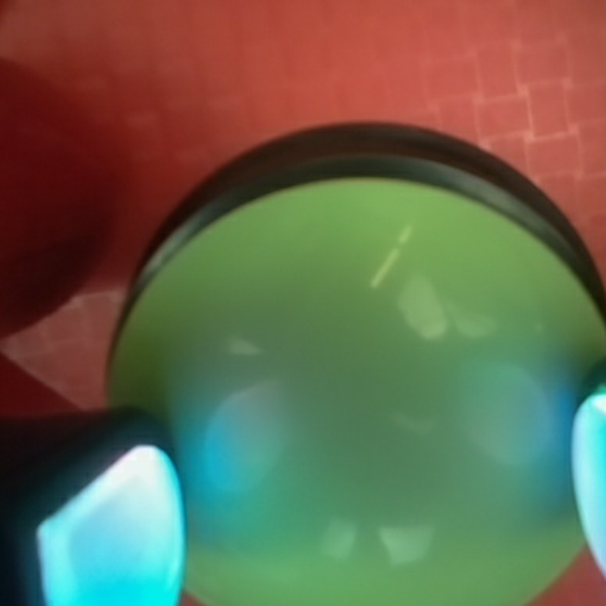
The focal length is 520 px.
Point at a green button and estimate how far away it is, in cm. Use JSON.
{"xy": [363, 352], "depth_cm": 6.4}
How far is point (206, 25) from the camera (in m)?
0.090
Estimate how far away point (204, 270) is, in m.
0.063
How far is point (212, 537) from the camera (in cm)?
6.9
